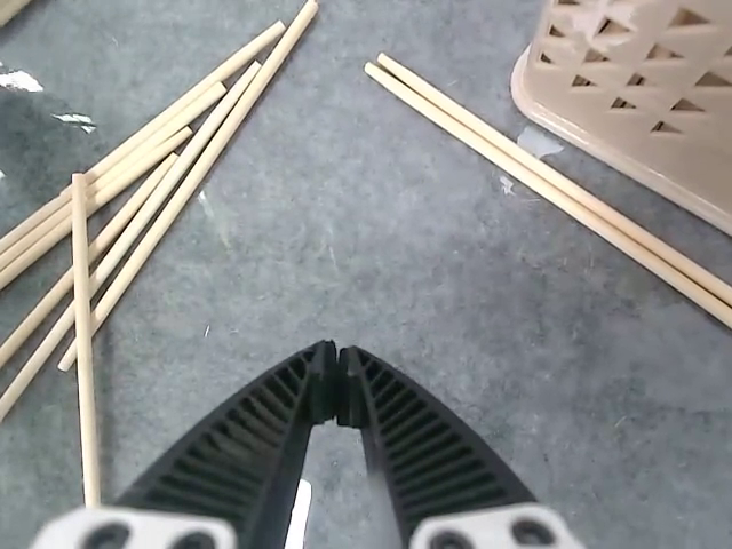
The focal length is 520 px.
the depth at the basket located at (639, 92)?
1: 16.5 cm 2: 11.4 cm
1: 16.5 cm

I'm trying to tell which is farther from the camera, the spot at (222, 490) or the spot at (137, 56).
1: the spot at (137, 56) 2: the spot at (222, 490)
1: the spot at (137, 56)

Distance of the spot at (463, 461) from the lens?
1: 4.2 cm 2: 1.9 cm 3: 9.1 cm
3: 9.1 cm

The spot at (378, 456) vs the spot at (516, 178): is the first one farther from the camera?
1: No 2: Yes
1: No

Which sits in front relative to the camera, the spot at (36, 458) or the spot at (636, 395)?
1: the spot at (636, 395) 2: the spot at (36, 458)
1: the spot at (636, 395)

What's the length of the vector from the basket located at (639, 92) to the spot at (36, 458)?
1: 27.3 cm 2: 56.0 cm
1: 27.3 cm

